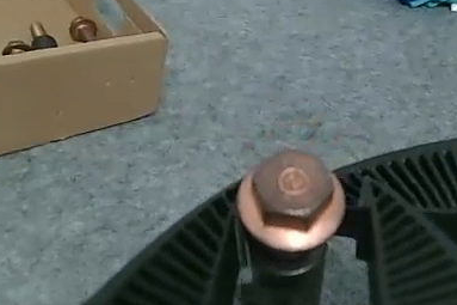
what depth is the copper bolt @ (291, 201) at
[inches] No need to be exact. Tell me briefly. The camera is separated from the copper bolt @ (291, 201) by 4 in.
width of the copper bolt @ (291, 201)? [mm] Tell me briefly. Measured across, the copper bolt @ (291, 201) comes to 20 mm.
